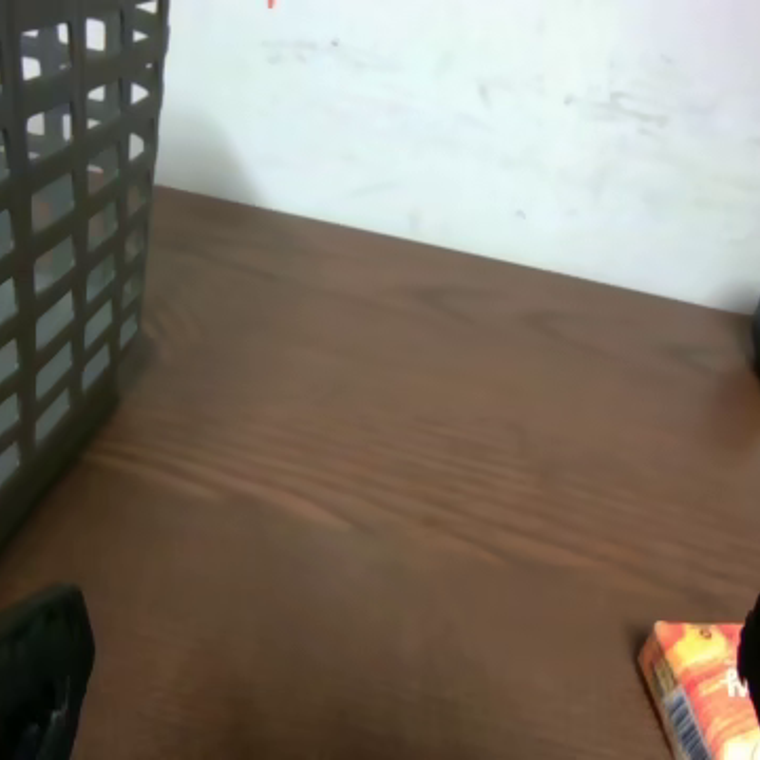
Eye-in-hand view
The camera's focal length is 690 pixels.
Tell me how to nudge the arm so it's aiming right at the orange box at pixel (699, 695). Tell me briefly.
10.4 cm to the right and 13.8 cm down, roughly.
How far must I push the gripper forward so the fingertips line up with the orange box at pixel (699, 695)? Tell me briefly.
10.1 cm ahead.
